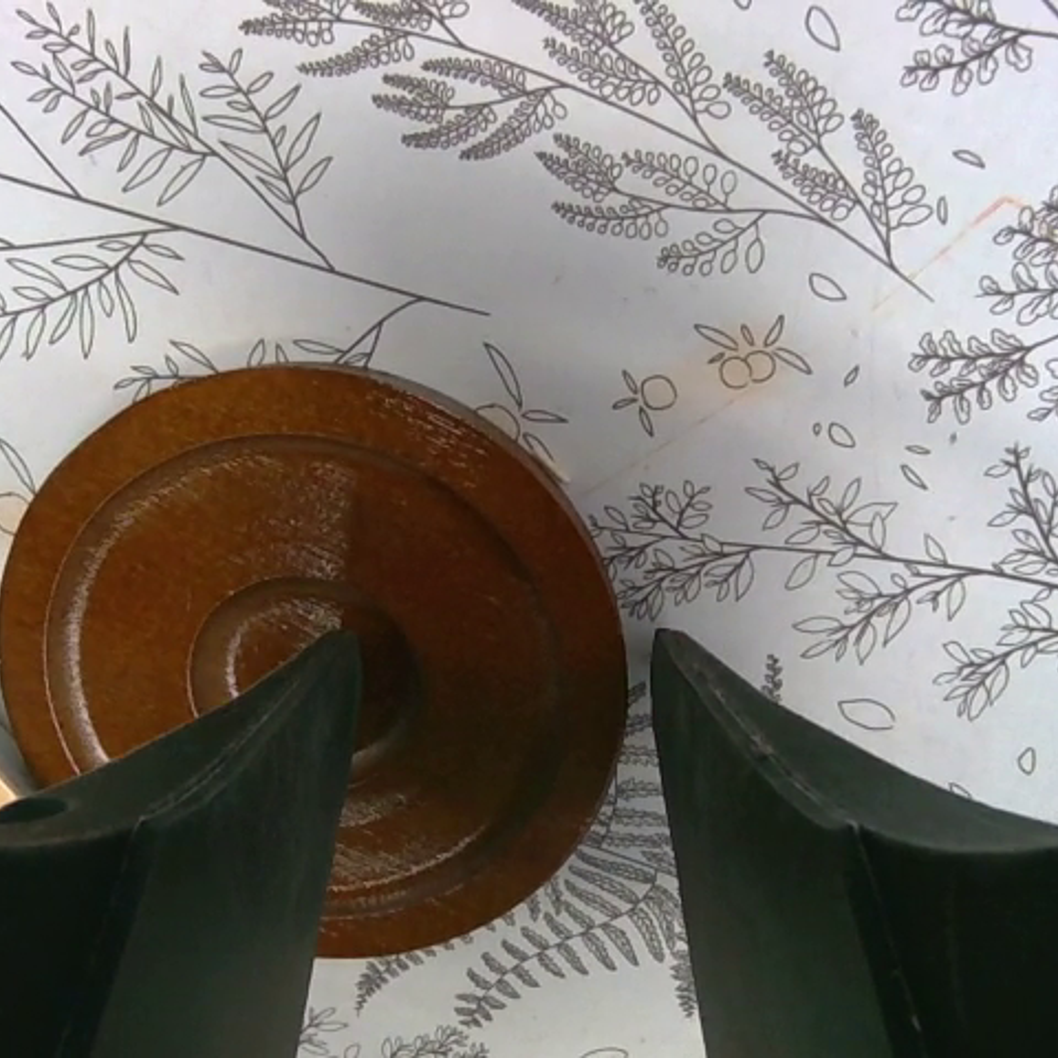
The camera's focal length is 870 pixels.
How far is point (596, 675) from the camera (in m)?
0.144
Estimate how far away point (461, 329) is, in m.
0.141
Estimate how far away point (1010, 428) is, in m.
0.139
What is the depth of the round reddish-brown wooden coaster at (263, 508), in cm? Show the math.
Real size ≈ 10.6 cm
Opposite edges: (56, 472), (595, 806)
Size in pixels = √((595 - 56)² + (806 - 472)²) = 634 px
Distance = focal length · real size / size in pixels = 870 · 10.6 / 634 = 14.5 cm
